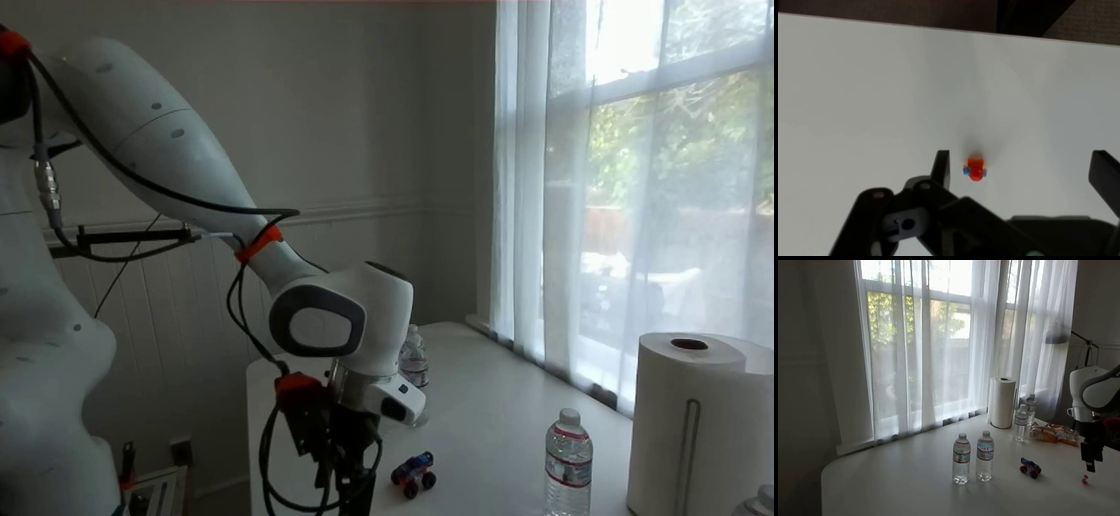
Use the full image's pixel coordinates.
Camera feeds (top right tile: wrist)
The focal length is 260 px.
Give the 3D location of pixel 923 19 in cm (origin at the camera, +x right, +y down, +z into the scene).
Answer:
(-9.1, -39.3, 95.2)

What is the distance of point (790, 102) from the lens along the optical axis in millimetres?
264

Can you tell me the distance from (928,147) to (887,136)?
4.1 centimetres

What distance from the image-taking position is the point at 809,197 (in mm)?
268

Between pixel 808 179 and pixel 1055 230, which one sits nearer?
pixel 1055 230

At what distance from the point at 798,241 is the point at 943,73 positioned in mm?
219

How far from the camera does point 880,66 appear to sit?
25.6 centimetres

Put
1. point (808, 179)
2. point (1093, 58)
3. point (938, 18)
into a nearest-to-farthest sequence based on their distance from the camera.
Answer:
point (1093, 58), point (808, 179), point (938, 18)

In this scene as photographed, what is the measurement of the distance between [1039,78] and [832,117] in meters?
0.20

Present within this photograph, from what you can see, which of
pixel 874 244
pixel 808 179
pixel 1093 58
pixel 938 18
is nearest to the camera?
pixel 874 244

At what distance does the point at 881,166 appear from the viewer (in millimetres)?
262

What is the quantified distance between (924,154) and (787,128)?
133 millimetres

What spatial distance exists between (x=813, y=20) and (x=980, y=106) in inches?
6.94

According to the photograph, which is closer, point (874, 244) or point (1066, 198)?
point (874, 244)

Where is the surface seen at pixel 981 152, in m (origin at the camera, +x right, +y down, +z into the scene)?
(0.033, 0.024, 0.255)

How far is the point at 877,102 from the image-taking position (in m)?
0.26

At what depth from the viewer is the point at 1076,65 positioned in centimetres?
24.4

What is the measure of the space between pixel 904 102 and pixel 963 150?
0.07 metres

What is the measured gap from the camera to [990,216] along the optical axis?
88 mm

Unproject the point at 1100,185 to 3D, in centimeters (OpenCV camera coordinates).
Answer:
(8.6, 3.3, 14.1)

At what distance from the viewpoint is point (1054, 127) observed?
0.25 metres

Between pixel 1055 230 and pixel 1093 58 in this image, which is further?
pixel 1093 58

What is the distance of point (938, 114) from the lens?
0.26 metres
